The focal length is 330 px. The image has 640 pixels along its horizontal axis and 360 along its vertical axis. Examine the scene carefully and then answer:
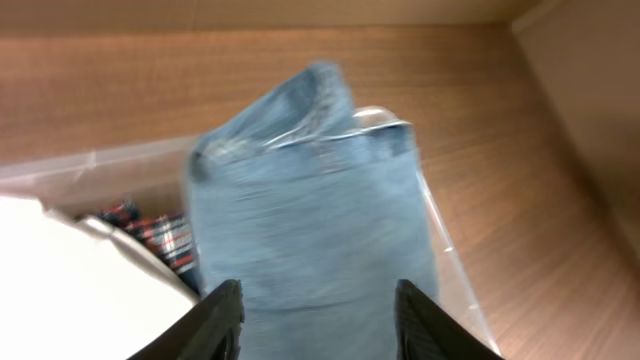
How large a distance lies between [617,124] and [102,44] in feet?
3.108

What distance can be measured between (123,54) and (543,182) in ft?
2.330

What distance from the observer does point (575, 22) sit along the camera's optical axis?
27.75 inches

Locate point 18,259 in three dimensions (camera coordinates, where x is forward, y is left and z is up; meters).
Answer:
(0.168, 0.158, -0.041)

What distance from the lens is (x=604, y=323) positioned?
1.862ft

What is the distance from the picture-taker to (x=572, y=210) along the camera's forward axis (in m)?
0.635

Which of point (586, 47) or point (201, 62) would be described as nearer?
point (201, 62)

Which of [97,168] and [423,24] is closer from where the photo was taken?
[97,168]

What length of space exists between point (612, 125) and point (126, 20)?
3.031ft

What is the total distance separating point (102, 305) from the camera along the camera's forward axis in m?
0.189

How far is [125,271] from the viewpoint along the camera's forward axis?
20.1 centimetres

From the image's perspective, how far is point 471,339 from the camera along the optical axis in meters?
0.061

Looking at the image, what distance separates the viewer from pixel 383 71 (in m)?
0.514

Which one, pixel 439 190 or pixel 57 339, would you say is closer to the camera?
pixel 57 339

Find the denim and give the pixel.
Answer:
[311,201]

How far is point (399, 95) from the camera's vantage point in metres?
0.513

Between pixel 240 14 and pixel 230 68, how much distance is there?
6.4 cm

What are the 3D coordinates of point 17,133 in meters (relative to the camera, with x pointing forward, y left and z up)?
(0.280, 0.265, 0.041)

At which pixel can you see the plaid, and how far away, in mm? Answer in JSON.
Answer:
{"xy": [161, 235], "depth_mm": 227}
